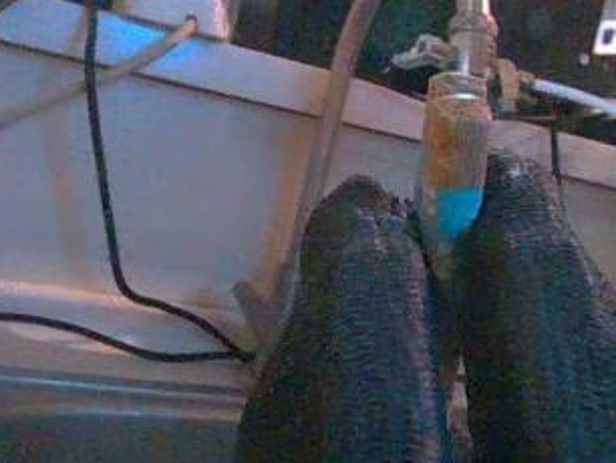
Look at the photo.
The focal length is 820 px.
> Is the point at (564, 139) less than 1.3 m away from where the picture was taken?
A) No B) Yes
B)
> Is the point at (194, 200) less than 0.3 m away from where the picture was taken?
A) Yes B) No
B)
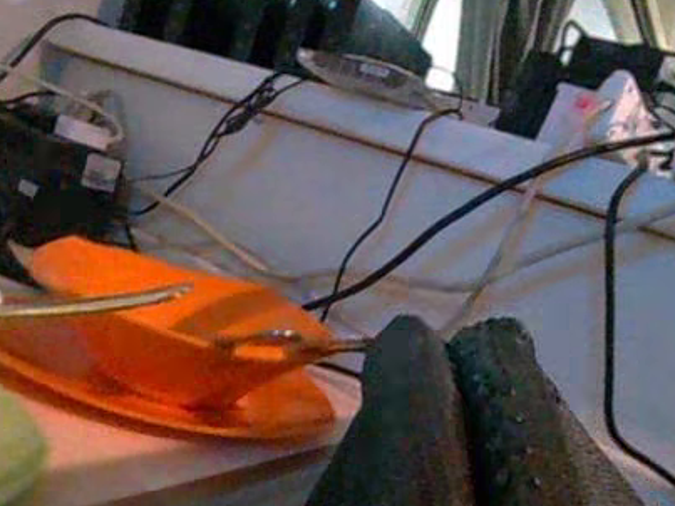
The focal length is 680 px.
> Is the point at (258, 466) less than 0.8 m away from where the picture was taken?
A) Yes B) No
A)
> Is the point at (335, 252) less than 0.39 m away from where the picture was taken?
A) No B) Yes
A)
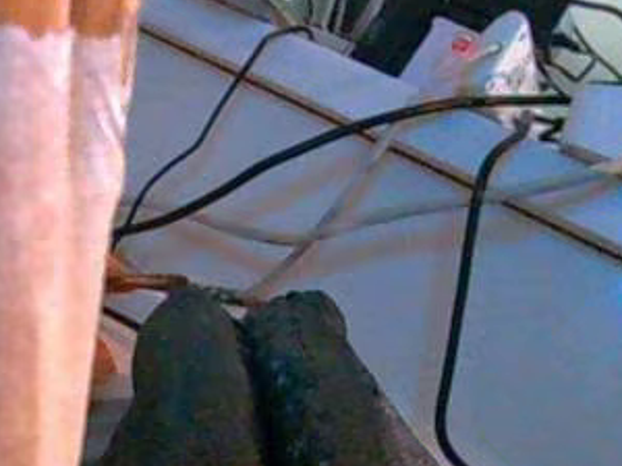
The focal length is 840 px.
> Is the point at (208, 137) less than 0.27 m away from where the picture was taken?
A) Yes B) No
B)
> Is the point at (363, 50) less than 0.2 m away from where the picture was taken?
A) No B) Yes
A)
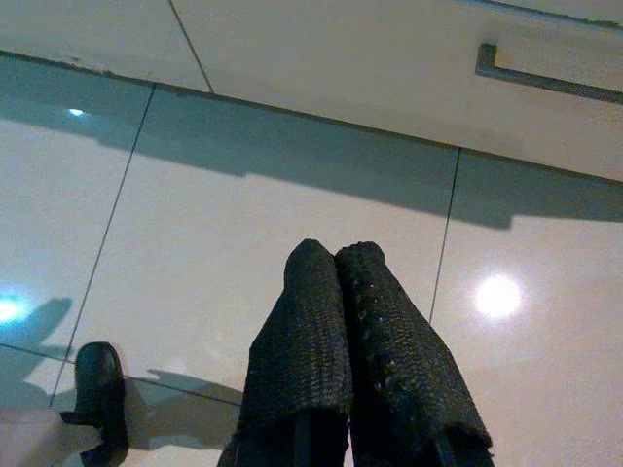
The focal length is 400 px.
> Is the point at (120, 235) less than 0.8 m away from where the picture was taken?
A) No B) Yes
B)
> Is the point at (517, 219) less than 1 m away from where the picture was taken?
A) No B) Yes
B)
